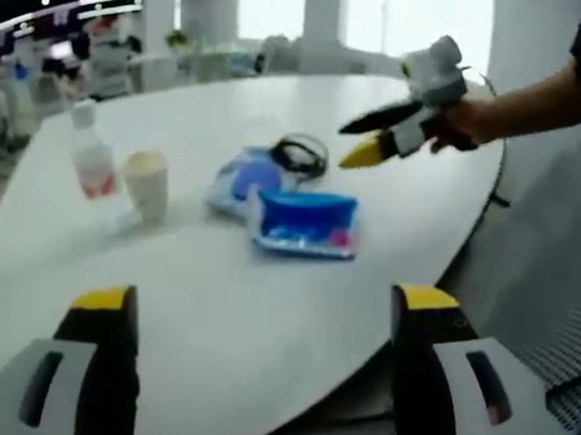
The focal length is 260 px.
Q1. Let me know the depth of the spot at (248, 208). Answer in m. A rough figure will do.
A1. 0.32 meters

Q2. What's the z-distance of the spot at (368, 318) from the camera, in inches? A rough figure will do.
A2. 10 inches

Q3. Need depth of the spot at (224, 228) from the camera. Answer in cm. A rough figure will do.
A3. 34 centimeters

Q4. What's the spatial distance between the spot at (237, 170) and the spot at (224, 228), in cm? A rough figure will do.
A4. 13 centimeters

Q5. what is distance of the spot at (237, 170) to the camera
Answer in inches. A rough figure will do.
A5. 17 inches

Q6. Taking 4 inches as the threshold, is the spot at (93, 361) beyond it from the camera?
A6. no

